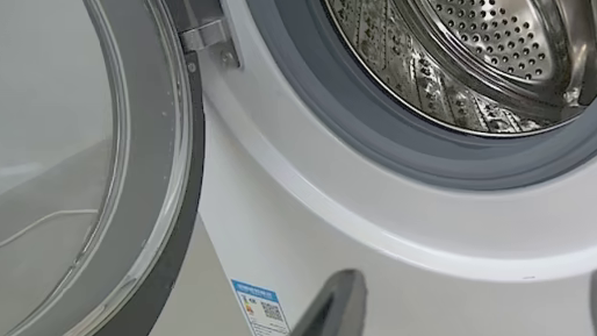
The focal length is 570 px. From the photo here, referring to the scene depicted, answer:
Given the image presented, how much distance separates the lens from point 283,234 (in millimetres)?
614

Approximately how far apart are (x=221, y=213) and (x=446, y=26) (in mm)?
403

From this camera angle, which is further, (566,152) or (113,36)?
(113,36)

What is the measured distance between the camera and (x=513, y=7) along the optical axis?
741 mm

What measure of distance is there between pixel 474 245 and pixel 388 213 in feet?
0.29

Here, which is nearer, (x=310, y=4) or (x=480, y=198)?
(x=480, y=198)

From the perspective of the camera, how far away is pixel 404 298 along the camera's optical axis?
0.55m

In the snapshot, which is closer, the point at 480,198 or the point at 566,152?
the point at 566,152

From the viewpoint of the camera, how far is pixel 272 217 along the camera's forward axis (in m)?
0.61

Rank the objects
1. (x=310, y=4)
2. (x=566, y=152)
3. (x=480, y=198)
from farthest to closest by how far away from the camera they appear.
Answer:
(x=310, y=4) → (x=480, y=198) → (x=566, y=152)

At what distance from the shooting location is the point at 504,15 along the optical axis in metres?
0.75

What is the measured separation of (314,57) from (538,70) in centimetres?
38.3

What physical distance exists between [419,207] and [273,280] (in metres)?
0.23

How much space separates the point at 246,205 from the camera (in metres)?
0.63

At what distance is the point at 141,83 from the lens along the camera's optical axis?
487 millimetres

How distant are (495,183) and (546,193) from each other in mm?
43

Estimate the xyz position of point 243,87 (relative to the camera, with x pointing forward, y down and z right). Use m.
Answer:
(0.569, -0.070, -0.046)

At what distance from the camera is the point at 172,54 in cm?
49.9

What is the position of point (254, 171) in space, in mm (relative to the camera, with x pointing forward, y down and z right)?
(589, 5, -40)

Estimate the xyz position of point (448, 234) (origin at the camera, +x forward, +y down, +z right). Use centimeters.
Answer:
(50.0, 5.7, 12.9)

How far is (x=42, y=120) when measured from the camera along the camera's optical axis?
467 millimetres

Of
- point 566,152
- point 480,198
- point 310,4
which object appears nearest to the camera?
point 566,152

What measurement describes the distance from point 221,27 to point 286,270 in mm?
253
